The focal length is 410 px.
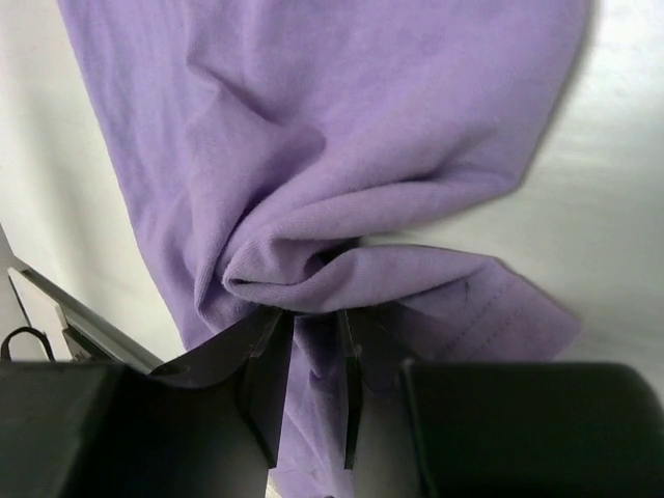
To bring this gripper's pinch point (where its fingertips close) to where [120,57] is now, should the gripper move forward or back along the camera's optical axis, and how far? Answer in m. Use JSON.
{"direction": "forward", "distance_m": 0.030}

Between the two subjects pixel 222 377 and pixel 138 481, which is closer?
pixel 138 481

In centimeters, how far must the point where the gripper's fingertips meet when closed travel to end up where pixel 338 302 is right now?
3.0

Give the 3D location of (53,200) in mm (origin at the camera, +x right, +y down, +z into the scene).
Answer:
(-244, -48, 352)

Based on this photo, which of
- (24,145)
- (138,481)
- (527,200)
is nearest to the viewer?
(138,481)

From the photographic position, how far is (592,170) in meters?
0.088

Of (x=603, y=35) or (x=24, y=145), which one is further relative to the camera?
(x=24, y=145)

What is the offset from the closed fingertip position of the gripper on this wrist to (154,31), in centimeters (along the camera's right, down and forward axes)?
(-6.7, -10.9, 1.6)

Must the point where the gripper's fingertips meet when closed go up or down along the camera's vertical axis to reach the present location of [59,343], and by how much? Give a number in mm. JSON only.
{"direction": "down", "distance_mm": 98}

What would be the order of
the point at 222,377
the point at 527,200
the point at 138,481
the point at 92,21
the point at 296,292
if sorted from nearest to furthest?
the point at 138,481, the point at 222,377, the point at 527,200, the point at 296,292, the point at 92,21

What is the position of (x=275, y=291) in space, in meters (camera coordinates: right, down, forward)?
(-0.017, 0.011, 0.120)

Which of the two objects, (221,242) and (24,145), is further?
(24,145)

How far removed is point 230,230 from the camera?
133 mm

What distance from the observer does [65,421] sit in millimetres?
32

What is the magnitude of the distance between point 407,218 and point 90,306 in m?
0.390

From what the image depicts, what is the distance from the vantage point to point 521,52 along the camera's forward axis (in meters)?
0.083

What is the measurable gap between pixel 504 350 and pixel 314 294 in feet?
0.182

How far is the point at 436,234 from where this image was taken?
0.381 feet

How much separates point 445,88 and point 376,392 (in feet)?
0.232

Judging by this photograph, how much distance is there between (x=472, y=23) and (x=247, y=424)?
99 mm

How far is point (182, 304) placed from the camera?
194 millimetres

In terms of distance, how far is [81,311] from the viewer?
432 mm

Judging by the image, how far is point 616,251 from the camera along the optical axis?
9.0cm

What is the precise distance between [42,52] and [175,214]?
17.2cm

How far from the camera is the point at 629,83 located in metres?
0.079

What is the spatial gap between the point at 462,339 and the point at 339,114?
2.96 inches

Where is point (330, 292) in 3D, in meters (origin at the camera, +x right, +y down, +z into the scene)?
(-0.001, 0.011, 0.120)
